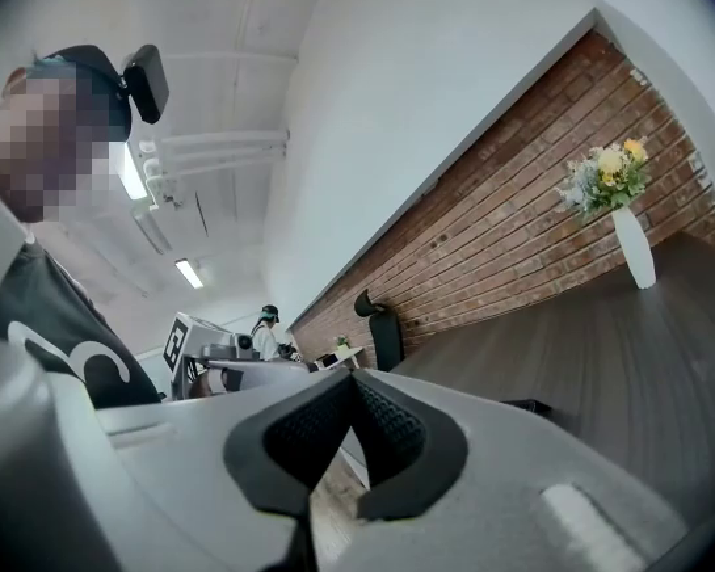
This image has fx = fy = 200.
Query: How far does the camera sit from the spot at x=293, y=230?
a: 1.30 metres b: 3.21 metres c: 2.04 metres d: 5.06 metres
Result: c
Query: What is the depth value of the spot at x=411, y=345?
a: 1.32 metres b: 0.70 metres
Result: a
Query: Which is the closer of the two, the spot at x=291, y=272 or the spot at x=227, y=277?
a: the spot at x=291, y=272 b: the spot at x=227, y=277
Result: a
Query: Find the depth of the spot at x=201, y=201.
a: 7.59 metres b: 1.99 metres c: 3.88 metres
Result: b
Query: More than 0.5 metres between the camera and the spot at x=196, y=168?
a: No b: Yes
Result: b
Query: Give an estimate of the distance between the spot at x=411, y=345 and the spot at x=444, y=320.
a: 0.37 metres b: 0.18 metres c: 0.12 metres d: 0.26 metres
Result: a
